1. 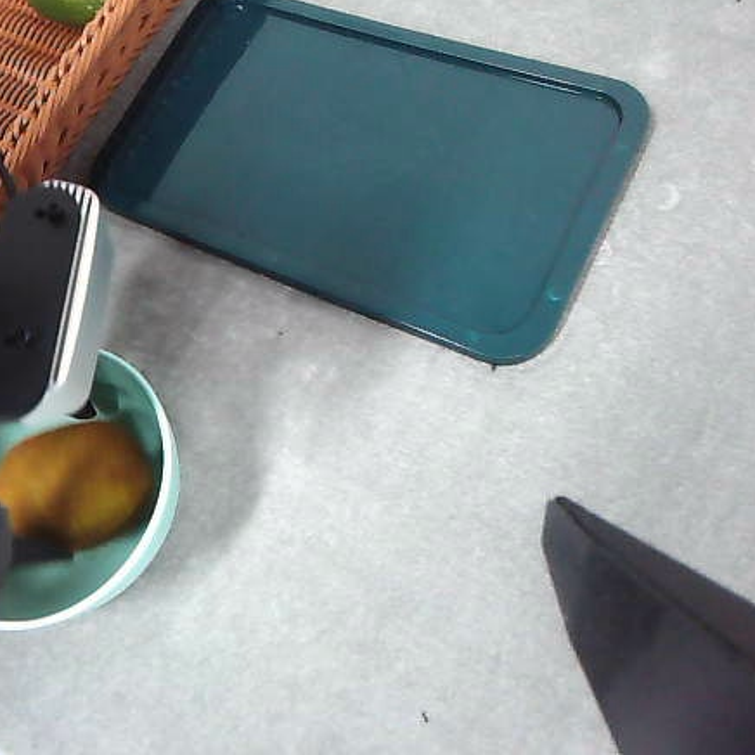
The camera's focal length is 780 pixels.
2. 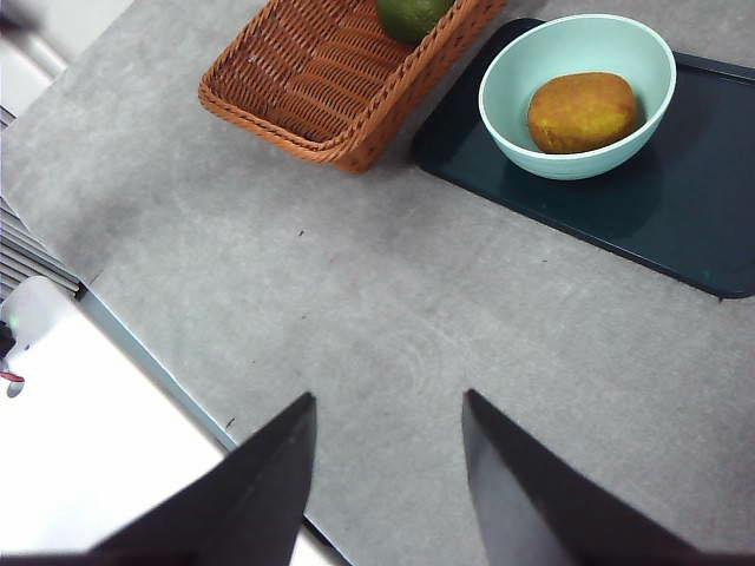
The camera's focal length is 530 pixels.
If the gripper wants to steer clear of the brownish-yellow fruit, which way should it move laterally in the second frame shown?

Left

